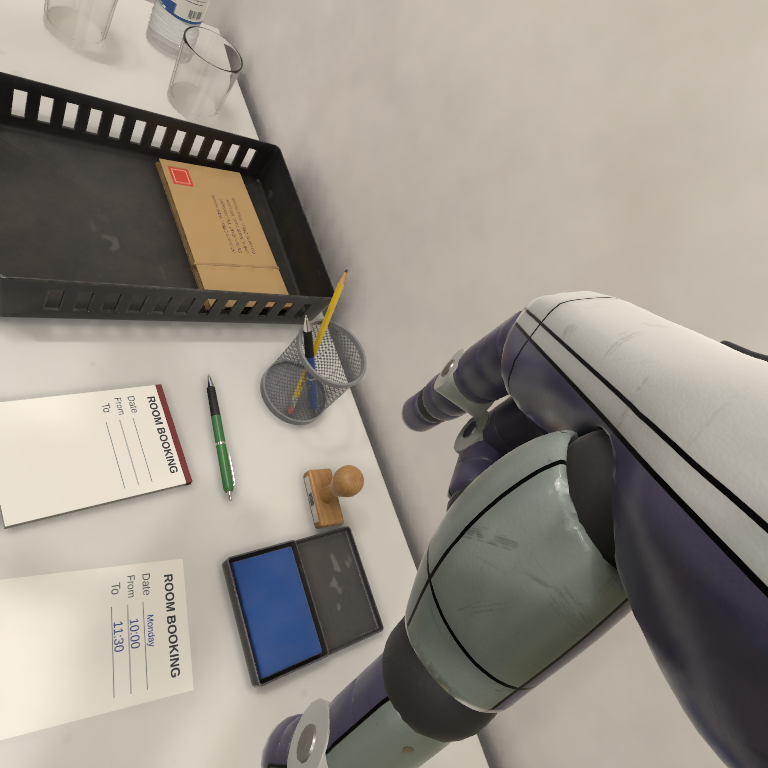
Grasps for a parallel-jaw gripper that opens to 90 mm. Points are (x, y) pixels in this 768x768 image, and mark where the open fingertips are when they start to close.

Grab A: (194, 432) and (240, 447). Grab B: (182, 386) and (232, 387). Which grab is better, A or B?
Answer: A

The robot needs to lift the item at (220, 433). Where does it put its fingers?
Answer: [[202, 437], [231, 436]]

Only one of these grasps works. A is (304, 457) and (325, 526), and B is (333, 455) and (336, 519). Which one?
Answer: B

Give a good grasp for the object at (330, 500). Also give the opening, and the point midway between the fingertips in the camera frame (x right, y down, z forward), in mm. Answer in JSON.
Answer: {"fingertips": [[334, 454], [353, 520]], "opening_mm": 71, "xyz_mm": [-41, 106, 568]}

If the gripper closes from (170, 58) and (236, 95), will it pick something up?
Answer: Yes

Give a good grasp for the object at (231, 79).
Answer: [[173, 48], [238, 87]]

